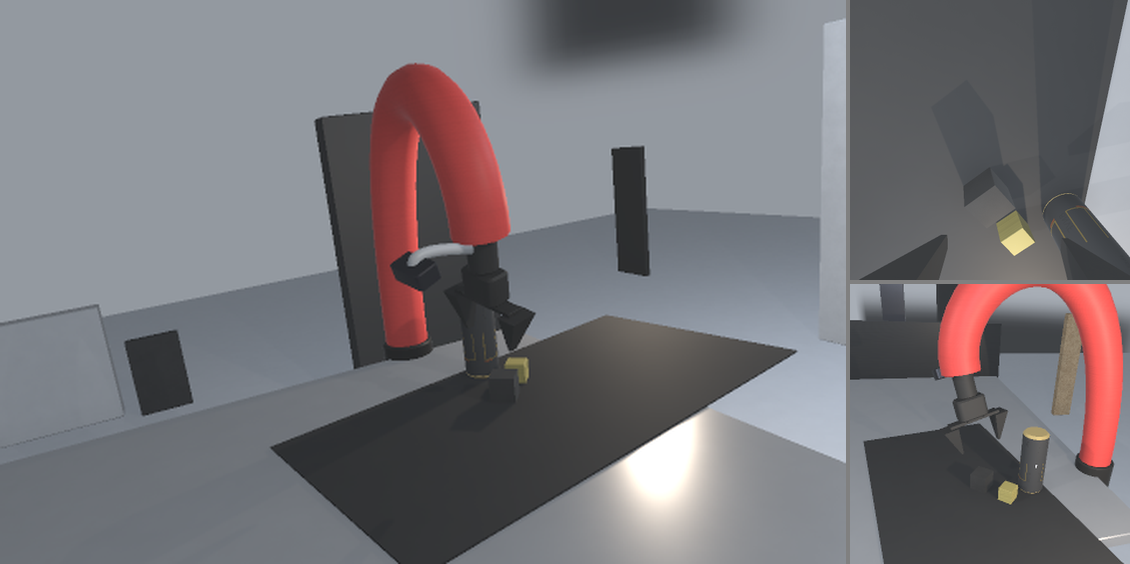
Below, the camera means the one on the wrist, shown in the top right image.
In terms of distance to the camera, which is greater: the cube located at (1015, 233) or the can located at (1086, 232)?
The cube

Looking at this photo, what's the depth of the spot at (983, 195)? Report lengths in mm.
~202 mm

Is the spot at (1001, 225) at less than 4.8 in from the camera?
No

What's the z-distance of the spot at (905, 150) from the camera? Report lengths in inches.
~8.4 in

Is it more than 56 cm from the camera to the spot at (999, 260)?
No

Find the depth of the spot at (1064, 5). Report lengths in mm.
~185 mm

